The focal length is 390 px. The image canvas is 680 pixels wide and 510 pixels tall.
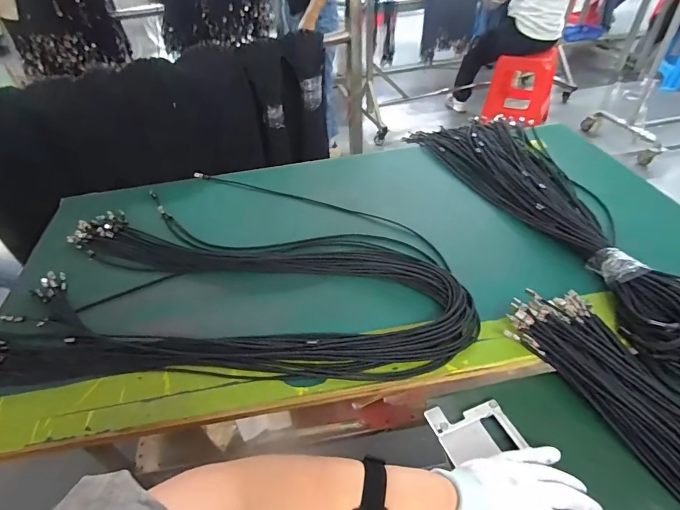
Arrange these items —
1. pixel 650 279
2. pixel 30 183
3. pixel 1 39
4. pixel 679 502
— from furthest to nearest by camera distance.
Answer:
pixel 1 39
pixel 30 183
pixel 650 279
pixel 679 502

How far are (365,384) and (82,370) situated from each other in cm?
39.8

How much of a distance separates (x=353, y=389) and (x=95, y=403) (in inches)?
13.27

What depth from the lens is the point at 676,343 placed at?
0.49 metres

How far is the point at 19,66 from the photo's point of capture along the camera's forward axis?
5.074ft

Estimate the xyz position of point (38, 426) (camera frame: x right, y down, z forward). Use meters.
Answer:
(-0.383, 0.218, 0.484)

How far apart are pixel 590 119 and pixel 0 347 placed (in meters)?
2.90

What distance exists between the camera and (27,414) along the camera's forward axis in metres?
0.50

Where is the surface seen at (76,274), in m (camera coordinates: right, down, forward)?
(-0.468, 0.035, 0.679)

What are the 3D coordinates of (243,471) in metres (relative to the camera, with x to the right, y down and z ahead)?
(-0.091, 0.202, 0.365)

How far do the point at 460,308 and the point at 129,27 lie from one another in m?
2.08

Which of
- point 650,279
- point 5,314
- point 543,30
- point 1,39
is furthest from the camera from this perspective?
point 543,30

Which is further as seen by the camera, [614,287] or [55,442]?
[614,287]

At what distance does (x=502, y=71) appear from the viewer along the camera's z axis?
2.41 meters

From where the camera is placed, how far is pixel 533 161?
2.725 ft

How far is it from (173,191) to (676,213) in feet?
3.11

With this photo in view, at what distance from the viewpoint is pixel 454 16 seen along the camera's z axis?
7.617ft

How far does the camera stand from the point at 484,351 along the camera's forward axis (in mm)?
528

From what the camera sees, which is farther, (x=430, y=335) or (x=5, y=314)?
(x=5, y=314)

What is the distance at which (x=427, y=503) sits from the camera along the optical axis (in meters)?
0.41

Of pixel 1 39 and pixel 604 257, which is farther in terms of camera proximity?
pixel 1 39

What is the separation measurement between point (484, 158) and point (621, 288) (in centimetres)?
38.1

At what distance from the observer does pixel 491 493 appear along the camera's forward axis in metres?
0.38
